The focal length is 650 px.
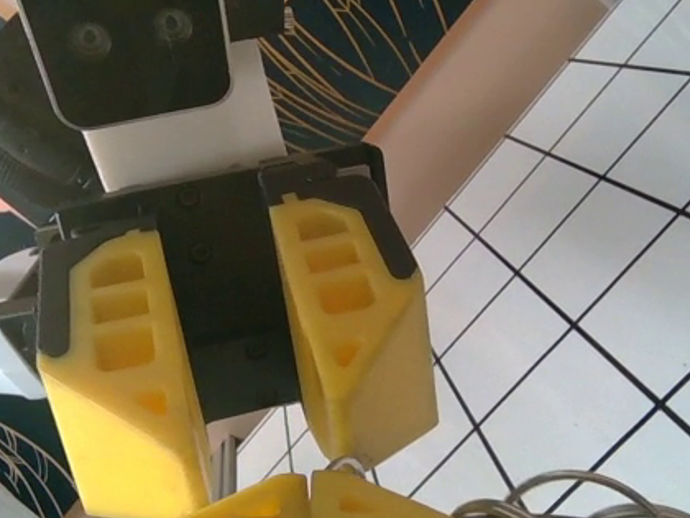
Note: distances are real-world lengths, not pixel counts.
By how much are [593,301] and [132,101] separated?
0.383 metres

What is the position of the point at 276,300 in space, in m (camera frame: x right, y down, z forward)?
(-0.019, 0.011, 0.176)

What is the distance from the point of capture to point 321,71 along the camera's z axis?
2.403ft

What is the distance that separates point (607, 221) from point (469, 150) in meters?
0.309

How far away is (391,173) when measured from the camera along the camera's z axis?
2.569 ft

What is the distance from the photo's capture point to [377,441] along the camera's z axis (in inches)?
4.46

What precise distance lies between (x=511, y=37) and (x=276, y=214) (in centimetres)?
68.0

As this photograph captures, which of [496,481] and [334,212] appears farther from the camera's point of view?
[496,481]

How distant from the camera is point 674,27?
58.1 centimetres

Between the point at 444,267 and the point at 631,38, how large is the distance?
274 mm

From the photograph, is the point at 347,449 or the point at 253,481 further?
the point at 253,481

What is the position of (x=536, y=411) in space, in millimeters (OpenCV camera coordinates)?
(127, 102, 439)

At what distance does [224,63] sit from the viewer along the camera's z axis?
15.5cm

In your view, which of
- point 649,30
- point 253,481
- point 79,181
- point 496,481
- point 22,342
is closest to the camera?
point 79,181

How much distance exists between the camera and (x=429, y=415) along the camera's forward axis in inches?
5.11

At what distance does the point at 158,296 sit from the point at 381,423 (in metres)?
0.050

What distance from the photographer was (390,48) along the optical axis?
73.6 centimetres

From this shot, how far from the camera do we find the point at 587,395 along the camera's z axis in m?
0.413

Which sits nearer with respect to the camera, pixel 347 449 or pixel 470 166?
pixel 347 449

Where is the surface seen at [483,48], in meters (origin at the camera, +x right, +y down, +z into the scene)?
(0.156, -0.238, 0.749)

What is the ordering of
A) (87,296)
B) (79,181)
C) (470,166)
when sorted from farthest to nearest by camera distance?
(470,166)
(79,181)
(87,296)

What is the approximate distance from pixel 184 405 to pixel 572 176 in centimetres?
52.5

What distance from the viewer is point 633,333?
41.3 centimetres
